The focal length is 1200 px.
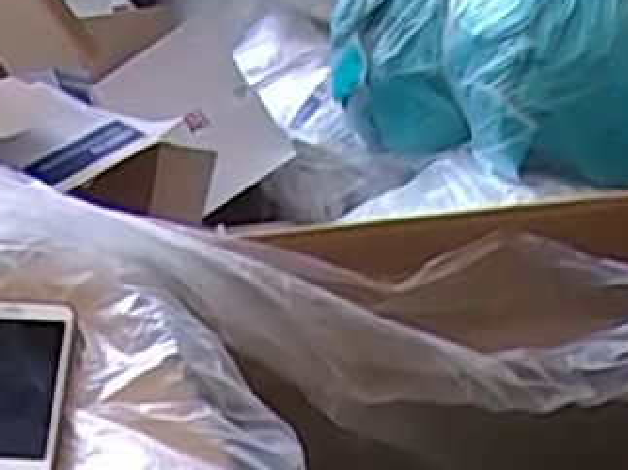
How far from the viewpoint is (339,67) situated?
166.1 cm

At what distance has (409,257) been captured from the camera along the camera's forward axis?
0.932m

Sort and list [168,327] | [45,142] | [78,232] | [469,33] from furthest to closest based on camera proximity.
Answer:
[469,33], [45,142], [78,232], [168,327]

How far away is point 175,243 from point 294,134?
0.928 metres

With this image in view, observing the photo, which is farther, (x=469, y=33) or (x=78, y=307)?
(x=469, y=33)

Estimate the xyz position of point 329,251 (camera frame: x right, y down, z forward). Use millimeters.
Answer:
(11, 13, 912)

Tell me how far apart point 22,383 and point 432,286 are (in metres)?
0.370

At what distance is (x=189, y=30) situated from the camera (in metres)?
1.750

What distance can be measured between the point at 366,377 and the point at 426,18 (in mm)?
773

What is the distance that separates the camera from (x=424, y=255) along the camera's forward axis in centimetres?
93.8

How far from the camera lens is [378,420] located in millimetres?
928

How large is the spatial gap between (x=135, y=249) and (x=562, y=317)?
0.379 metres

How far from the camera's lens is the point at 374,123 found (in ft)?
5.267

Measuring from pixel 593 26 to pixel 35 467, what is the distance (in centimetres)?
96.5

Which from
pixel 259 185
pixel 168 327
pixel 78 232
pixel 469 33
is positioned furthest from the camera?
pixel 259 185

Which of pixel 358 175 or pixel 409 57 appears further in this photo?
pixel 358 175

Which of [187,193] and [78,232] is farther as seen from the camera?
[187,193]

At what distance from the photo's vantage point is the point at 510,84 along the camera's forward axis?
1426 mm

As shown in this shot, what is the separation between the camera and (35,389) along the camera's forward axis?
67.8 centimetres

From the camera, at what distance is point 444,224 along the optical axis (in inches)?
37.91

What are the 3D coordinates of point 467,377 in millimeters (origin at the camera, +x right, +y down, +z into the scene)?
(113, 105, 899)

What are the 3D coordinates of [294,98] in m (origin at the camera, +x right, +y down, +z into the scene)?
(-0.030, -0.207, 1.822)

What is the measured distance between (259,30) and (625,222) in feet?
3.370
